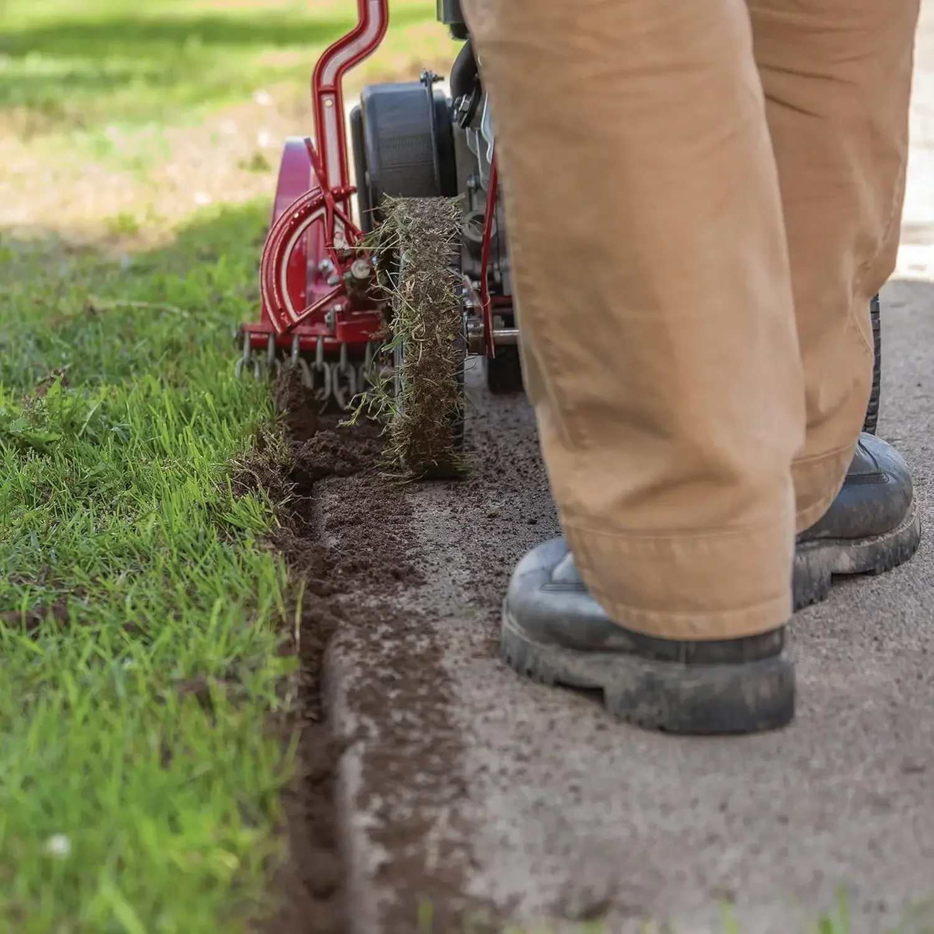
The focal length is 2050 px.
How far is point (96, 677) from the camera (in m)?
1.687
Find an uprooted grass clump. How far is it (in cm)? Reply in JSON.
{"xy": [421, 336], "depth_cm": 206.2}
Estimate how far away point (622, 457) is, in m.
1.614
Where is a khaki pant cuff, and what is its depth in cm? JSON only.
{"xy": [691, 581], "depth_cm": 160.6}
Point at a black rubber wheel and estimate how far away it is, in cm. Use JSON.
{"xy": [876, 370], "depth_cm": 212.0}
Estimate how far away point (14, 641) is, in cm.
181.2
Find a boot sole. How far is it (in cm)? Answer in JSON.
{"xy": [663, 685], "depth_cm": 164.6}
